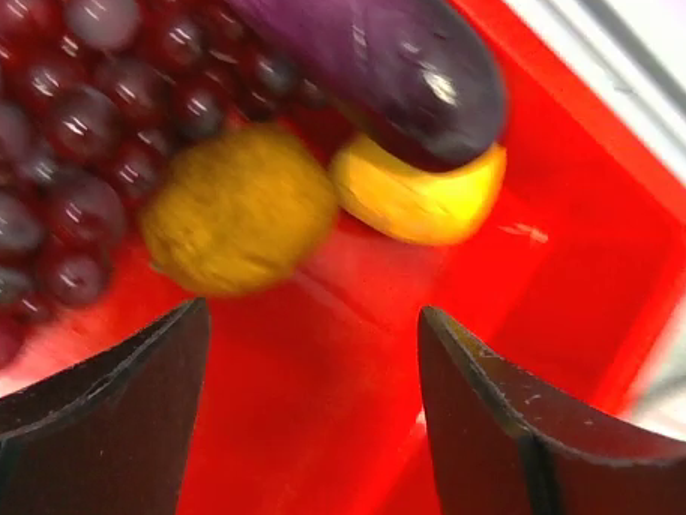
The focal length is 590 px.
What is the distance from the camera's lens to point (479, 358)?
106 millimetres

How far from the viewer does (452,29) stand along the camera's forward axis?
16.3cm

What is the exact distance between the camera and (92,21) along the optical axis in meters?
0.160

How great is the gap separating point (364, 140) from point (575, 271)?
117mm

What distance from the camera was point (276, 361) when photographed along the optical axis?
0.242 m

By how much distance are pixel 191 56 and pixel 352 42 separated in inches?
2.05

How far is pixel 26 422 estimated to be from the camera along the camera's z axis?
2.88 inches

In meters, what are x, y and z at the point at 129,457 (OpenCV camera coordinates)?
(-0.035, 0.033, 0.096)

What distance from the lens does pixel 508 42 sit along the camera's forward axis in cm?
18.2

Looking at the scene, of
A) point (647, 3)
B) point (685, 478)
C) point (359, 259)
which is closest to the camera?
point (685, 478)

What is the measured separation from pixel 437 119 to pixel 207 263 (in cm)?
8.5

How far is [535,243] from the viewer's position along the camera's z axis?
0.279m

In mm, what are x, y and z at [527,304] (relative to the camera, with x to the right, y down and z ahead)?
(84, 21, 268)

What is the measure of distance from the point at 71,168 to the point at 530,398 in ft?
0.440

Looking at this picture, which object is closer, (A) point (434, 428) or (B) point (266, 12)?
(A) point (434, 428)

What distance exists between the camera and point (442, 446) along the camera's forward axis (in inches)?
4.59

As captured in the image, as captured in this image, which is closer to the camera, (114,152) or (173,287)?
(114,152)

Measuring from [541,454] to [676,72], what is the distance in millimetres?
309

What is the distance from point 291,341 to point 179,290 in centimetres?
5.1

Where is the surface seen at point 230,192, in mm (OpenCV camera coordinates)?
(-36, -21, 189)

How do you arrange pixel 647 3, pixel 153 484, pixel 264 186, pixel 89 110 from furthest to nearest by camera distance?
1. pixel 647 3
2. pixel 264 186
3. pixel 89 110
4. pixel 153 484

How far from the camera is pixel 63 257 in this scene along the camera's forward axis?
0.163 m

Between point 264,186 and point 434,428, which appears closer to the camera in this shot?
point 434,428
